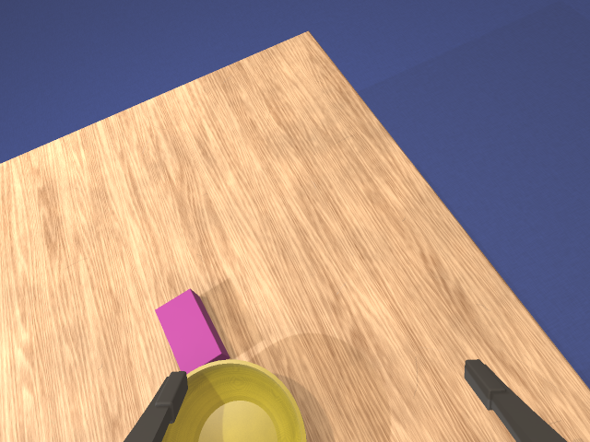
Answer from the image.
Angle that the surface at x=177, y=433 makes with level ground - 49°
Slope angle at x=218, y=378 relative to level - 56°
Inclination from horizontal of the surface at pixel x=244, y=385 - 45°
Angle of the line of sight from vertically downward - 29°
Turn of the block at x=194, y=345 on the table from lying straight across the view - 59°
